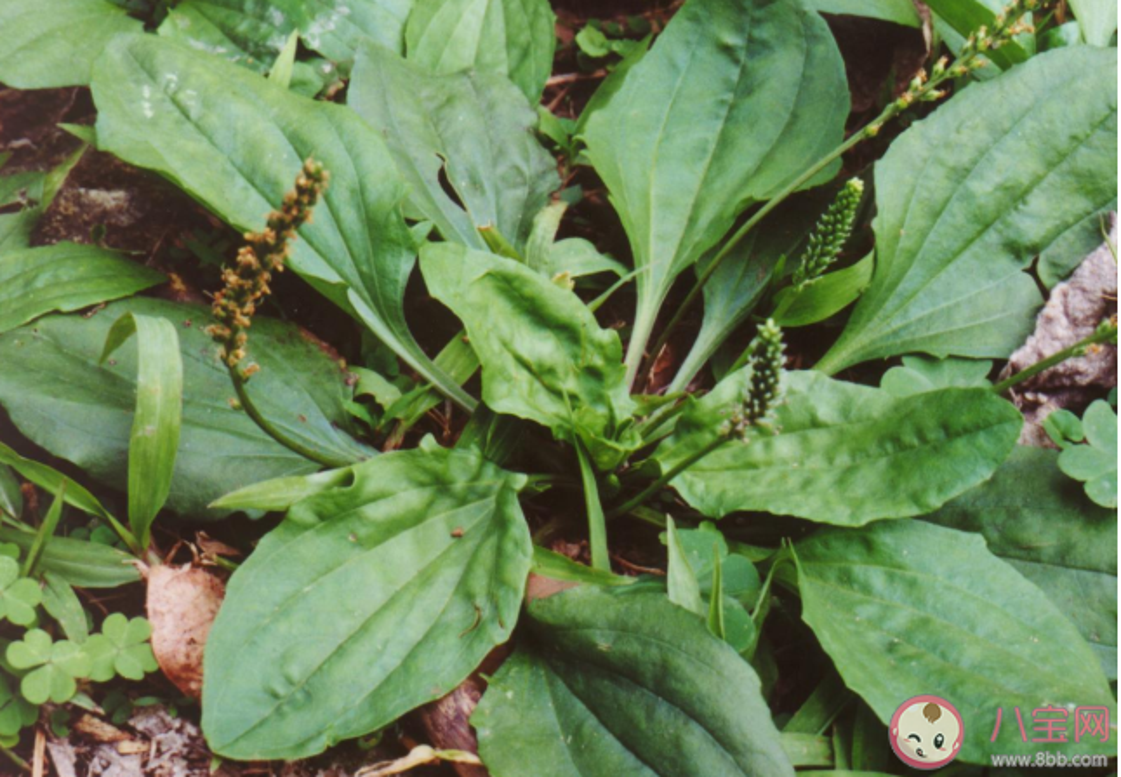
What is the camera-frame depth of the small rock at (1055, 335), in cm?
68.2
